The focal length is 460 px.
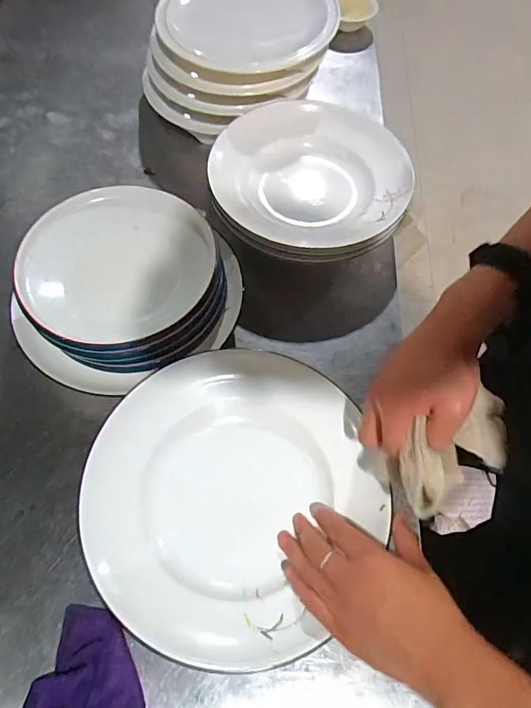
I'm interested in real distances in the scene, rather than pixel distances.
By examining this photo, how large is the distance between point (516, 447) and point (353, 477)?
7.28 inches

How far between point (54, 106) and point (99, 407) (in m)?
0.60

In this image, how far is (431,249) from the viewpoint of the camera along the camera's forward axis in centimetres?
161.3

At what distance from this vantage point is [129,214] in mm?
596

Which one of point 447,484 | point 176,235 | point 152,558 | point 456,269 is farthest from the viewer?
point 456,269

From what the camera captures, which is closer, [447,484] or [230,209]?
[447,484]

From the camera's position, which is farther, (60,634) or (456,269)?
(456,269)

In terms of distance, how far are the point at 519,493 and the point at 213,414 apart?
0.34 metres

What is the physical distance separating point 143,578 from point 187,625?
5.7cm

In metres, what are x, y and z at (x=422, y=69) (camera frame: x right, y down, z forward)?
(0.513, -0.933, 1.526)

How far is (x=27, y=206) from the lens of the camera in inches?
28.72

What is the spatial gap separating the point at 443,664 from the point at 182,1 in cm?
91.4

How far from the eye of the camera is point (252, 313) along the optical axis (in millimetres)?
752

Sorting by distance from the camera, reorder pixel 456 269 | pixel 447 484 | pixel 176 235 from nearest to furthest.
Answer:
1. pixel 447 484
2. pixel 176 235
3. pixel 456 269

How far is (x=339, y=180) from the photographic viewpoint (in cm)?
73.9

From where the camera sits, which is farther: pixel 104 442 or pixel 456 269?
pixel 456 269

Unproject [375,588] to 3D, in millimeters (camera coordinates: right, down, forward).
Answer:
(88, 188, 372)

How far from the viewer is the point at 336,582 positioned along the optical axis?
38.9 cm

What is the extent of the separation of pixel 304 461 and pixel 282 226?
1.120ft

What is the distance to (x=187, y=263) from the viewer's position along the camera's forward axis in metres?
0.58

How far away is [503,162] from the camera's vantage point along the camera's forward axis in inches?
68.49

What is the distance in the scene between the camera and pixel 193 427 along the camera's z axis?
1.643 ft

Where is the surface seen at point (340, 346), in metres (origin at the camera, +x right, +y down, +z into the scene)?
(0.103, -0.010, 0.640)
